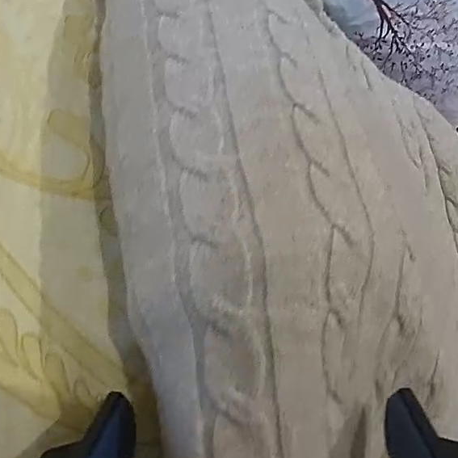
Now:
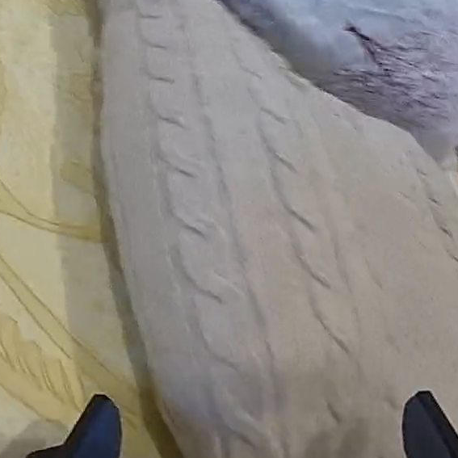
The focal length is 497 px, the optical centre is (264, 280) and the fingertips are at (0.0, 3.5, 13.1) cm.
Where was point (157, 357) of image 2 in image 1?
[147, 330]
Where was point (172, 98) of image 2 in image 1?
[181, 33]
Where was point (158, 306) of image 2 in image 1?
[151, 268]
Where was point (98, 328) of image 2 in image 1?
[83, 298]
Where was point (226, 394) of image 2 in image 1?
[217, 368]
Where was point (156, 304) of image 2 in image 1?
[149, 267]
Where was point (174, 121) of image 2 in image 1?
[181, 58]
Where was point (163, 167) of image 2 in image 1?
[166, 109]
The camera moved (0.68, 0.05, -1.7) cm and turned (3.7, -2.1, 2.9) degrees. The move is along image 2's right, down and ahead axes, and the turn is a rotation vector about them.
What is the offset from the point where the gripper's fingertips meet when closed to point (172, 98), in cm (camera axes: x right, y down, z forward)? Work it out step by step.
Same point in image 1: (181, 33)
Lens distortion: too large to triangulate
Estimated depth ~ 14.6 cm
Right of the camera ~ -2.9 cm
Down from the camera ~ -5.7 cm
Offset = (right, down, depth) - fingertips = (-2.9, -5.7, 14.6) - (0.0, 3.5, 13.1) = (-2.9, -9.2, 1.5) cm
Is that point where the fingertips would close? no
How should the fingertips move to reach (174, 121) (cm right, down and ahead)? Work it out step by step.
Same point in image 1: (181, 58)
Lens distortion: large, but it mostly cancels out here
Without the rotation = (181, 58) rotated by (-3.7, 2.1, -2.9) degrees = (192, 100)
Shift in y = 100 - 121 = -21 px
Pixels from centre = 100 - 280 = -180 px
Depth = (focal length * move down - pixels from centre * move ahead) / shift = (497 * 0.05 - (-180) * (-1.7)) / (-21) = (24.85 - 306) / (-21) = -281.15 / (-21) = 13.4 cm
Right of the camera ~ -2.6 cm
Down from the camera ~ -4.5 cm
Offset = (right, down, depth) - fingertips = (-2.6, -4.5, 13.4) - (0.0, 3.5, 13.1) = (-2.6, -8.0, 0.3) cm
Is that point where the fingertips would close? no
